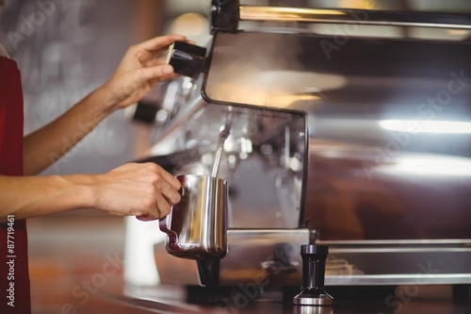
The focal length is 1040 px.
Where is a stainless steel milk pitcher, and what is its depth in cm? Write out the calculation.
Position in the image: (198, 219)
Endpoints: (190, 258), (207, 175)
Span in pixels = √((207 - 190)² + (258 - 175)²) = 85 px
True span ≈ 11.5 cm
Depth = focal length · true span / span in pixels = 1040 · 11.5 / 85 = 140.7 cm
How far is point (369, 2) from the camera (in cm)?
169.5
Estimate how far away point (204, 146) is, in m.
1.953
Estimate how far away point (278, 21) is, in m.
1.632
